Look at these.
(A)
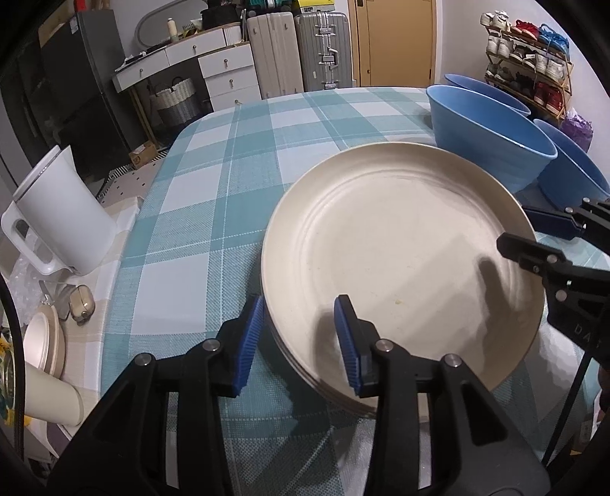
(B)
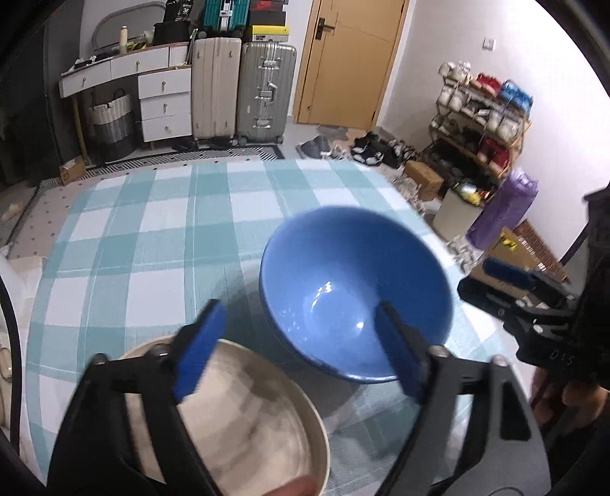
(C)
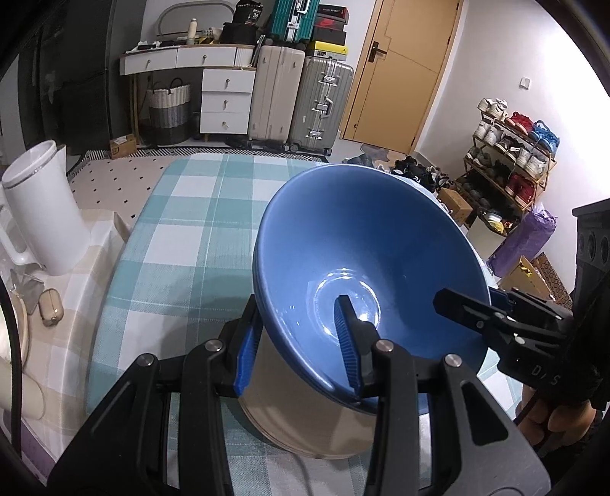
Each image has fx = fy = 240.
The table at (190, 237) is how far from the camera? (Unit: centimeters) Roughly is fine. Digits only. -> 44
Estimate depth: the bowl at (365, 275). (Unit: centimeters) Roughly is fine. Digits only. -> 21
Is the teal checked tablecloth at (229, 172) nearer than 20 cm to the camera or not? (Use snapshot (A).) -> No
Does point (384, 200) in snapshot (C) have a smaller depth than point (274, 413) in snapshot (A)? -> No
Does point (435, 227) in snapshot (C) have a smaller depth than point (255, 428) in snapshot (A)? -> No
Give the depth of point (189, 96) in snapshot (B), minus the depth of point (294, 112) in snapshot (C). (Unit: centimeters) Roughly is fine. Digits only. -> -45
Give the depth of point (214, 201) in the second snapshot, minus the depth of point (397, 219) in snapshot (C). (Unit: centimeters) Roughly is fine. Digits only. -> 26
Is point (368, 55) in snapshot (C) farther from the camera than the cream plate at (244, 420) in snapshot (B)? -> Yes
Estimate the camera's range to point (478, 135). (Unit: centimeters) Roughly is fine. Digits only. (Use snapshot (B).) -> 150
